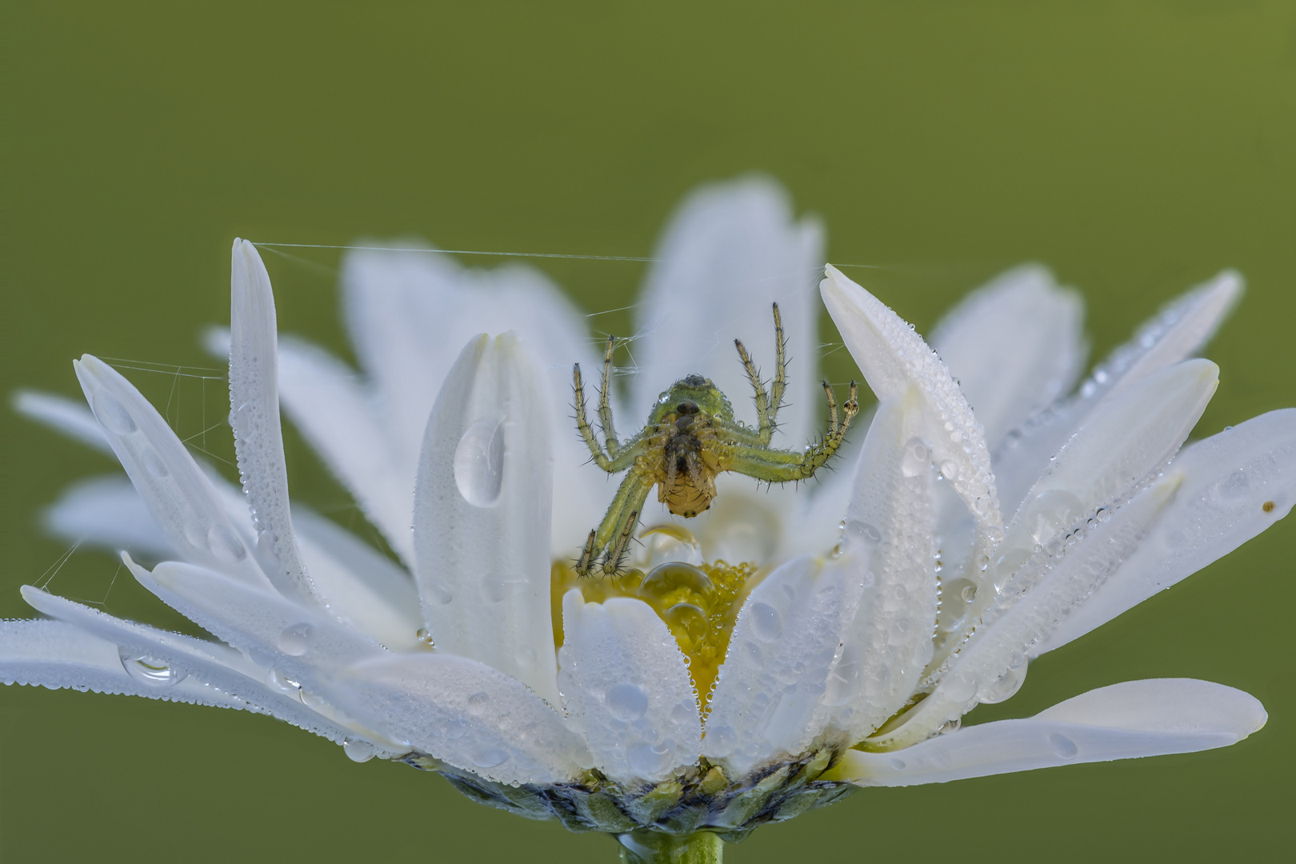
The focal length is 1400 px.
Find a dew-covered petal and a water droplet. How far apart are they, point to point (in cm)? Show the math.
Dew-covered petal: at (1072, 732), depth ≈ 4.5 cm
Water droplet: at (481, 462), depth ≈ 5.0 cm
Offset across the image ≈ 2.1 cm
Depth offset = 5.0 - 4.5 = 0.5 cm
Straight-line distance = √(offset across the image² + depth offset²) = √(2.1² + 0.5²) = 2.2 cm
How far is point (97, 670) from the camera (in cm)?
5.2
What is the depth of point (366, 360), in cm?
7.3
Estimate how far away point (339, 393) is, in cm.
7.0
